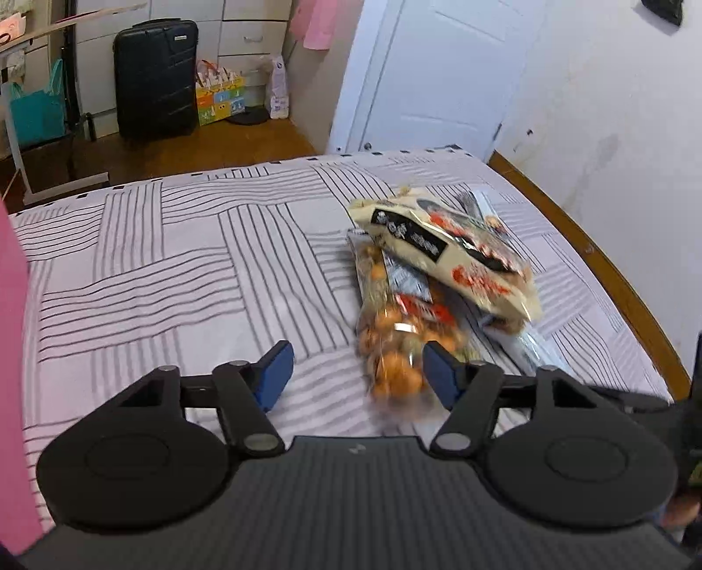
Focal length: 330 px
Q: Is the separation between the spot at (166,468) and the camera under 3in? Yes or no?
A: Yes.
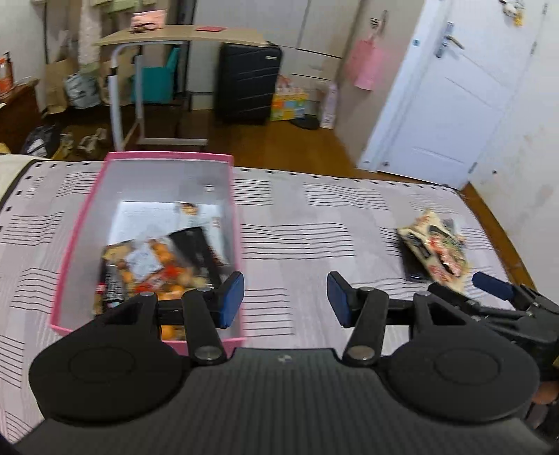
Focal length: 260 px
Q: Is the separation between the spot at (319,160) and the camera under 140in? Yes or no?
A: Yes.
